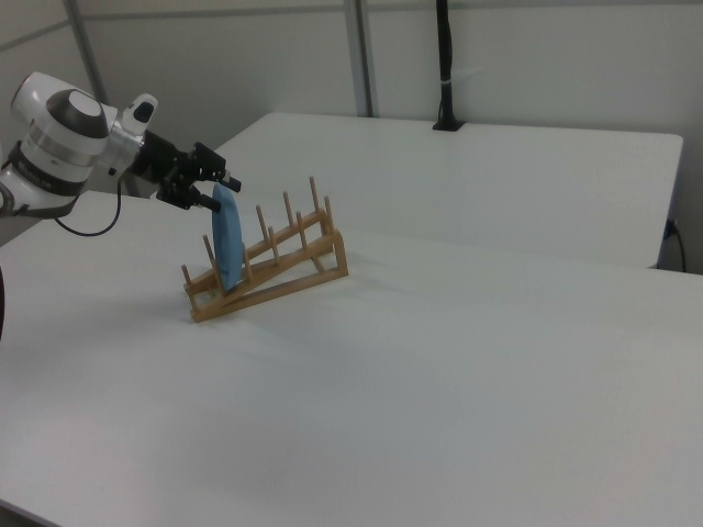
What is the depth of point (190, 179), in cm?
110.4
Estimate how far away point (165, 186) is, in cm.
112.6
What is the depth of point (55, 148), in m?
0.908
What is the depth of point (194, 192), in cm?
116.6
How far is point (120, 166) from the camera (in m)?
1.044
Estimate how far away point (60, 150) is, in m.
0.910
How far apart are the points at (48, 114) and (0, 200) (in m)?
0.141
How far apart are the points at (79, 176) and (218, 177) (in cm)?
22.9
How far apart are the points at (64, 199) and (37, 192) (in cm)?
3.9
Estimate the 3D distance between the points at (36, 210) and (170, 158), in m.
0.224
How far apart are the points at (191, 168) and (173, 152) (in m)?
0.040
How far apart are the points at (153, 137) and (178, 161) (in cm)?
5.4
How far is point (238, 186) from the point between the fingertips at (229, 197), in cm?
3.7
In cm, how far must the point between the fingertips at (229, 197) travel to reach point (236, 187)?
3.9
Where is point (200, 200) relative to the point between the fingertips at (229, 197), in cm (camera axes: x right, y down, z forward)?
-5.0, 0.6, -0.1
